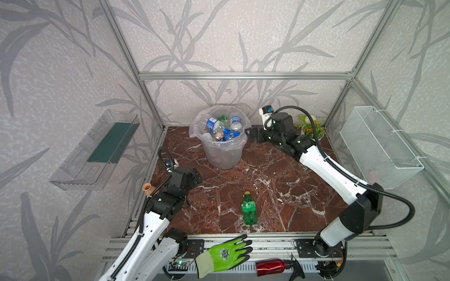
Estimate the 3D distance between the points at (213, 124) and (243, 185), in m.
0.37
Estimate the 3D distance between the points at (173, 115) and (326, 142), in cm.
105.6
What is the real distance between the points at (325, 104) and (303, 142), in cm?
74.5
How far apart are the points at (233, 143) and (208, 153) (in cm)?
17.6
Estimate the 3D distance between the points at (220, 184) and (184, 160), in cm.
28.7
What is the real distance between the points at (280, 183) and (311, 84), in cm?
61.7
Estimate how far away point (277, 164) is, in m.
1.03
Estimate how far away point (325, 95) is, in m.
1.09
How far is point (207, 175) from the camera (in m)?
0.98
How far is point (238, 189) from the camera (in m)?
0.93
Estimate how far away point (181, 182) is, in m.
0.55
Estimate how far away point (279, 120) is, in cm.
57.1
